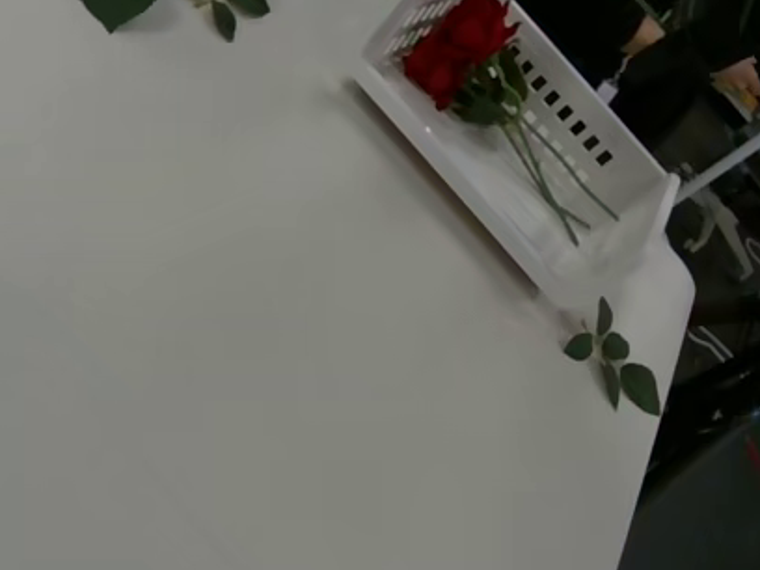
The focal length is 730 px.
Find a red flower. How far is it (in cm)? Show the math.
Pixel: (440, 64)
Endpoints: (421, 87), (500, 4)
Apparent size = sqrt((500 - 421)^2 + (87 - 4)^2) = 115 px
Physical size ≈ 12.0 cm
Depth = focal length * physical size / apparent size = 730 * 12.0 / 115 = 76.2 cm
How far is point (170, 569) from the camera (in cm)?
38.6
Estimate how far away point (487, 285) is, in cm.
72.3
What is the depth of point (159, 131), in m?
0.56
